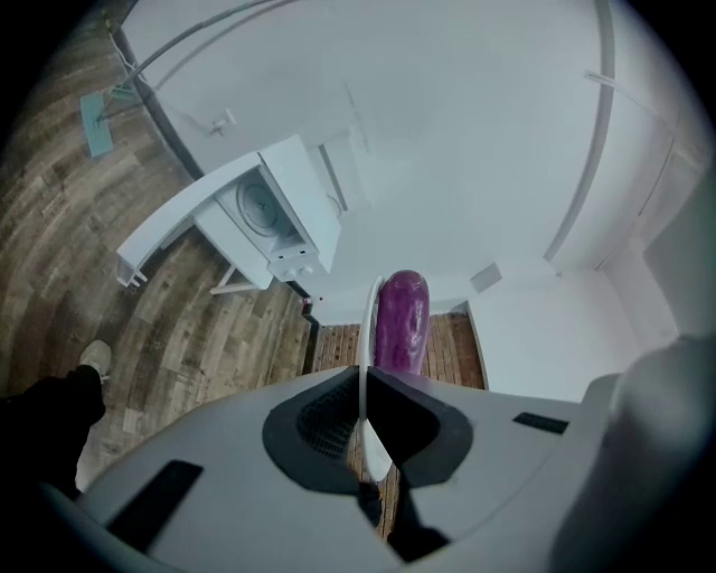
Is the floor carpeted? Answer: No, the floor has a wood-plank look.
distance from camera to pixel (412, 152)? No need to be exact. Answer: roughly 22 in
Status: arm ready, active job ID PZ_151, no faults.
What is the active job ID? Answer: PZ_151
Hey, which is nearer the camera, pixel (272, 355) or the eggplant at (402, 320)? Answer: the eggplant at (402, 320)
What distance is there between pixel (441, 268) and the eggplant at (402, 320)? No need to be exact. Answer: roughly 44 in
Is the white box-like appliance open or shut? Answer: The white box-like appliance is open.
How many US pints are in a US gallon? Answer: 8 pints
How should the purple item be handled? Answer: Grip it gently but securely around the middle, since its smooth skin can slip or bruise.
